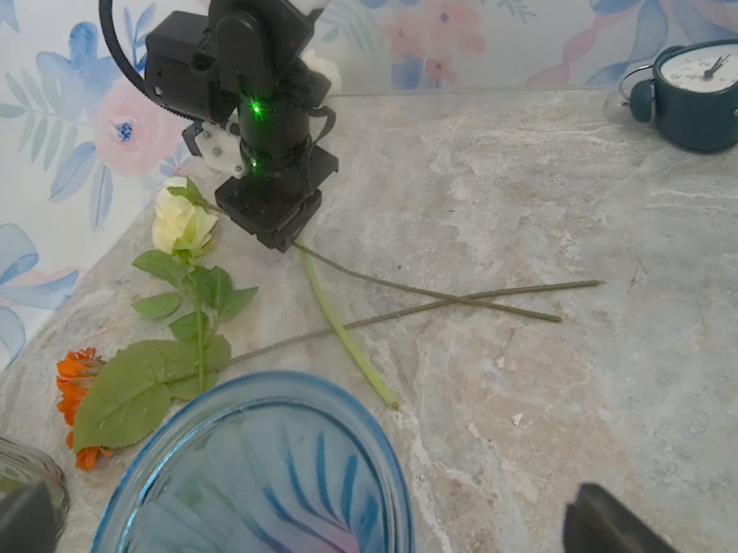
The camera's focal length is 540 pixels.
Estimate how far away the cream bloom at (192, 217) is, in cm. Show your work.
Actual size ≈ 6.7 cm
Edges: (156, 213), (216, 221)
Size in the image = √((216 − 156)² + (221 − 213)²) = 61 px
Distance from the camera = focal length × actual size ÷ size in the image = 540 × 6.7 ÷ 61 = 59.3 cm
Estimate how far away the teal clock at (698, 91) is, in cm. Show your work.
Actual size ≈ 9.6 cm
Edges: (692, 45), (706, 151)
Size in the image = √((706 − 692)² + (151 − 45)²) = 107 px
Distance from the camera = focal length × actual size ÷ size in the image = 540 × 9.6 ÷ 107 = 48.4 cm
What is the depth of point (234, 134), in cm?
45.4
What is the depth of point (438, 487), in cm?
35.0
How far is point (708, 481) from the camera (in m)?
0.302
